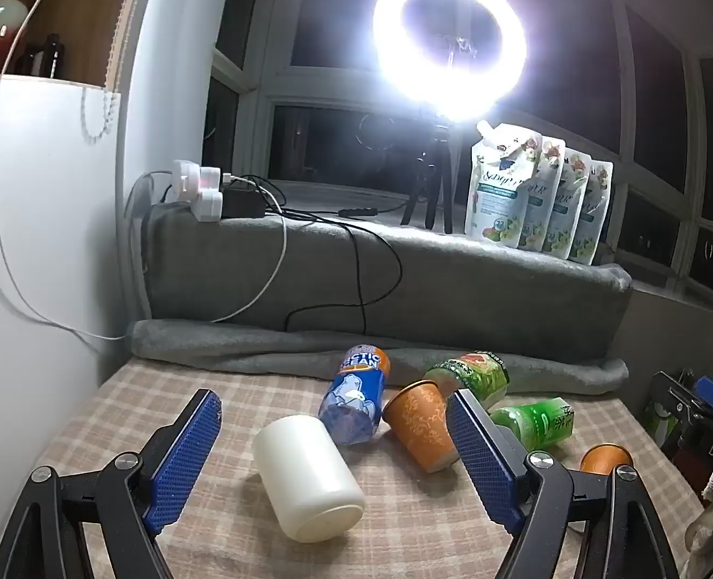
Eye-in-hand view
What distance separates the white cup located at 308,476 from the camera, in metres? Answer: Approximately 0.22 metres.
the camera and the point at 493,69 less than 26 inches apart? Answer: yes
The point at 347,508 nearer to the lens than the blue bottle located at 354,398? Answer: yes
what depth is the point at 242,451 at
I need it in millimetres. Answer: That's 298 millimetres.
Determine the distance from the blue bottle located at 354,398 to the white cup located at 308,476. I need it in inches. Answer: Estimated: 4 inches.
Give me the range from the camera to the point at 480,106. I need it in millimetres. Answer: Its depth is about 461 millimetres.
